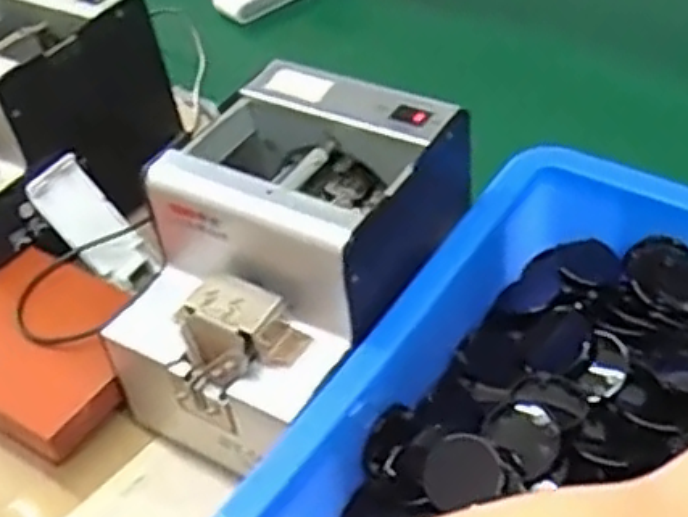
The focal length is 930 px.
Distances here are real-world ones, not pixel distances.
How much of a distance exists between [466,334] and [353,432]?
0.367 feet

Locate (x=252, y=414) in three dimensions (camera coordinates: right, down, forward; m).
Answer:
(-0.047, 0.080, 0.478)

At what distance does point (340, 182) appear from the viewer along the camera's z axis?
1.754 ft

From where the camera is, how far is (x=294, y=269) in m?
0.457

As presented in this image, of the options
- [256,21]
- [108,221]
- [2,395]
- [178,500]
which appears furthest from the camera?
[256,21]

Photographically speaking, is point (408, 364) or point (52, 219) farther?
point (52, 219)

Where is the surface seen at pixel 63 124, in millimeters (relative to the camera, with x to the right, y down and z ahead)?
(-196, -94, 647)

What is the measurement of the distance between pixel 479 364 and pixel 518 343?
0.077ft

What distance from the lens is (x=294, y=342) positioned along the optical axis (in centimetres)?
46.9

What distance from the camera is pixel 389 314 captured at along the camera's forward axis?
0.468 meters

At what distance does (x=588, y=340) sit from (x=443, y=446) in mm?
97

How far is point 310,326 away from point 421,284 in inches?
2.44

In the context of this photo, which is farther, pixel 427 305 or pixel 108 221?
pixel 108 221

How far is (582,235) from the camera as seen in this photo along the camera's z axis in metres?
0.552

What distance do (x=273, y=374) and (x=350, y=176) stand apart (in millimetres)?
131

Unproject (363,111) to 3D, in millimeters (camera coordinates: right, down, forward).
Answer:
(10, -79, 498)

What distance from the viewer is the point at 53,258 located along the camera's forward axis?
0.597m

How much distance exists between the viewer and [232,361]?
1.487 ft

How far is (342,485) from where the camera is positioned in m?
0.447

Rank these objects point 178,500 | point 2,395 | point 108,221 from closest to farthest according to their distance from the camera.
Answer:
1. point 178,500
2. point 2,395
3. point 108,221

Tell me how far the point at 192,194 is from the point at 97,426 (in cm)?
15.8

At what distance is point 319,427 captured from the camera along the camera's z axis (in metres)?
0.426
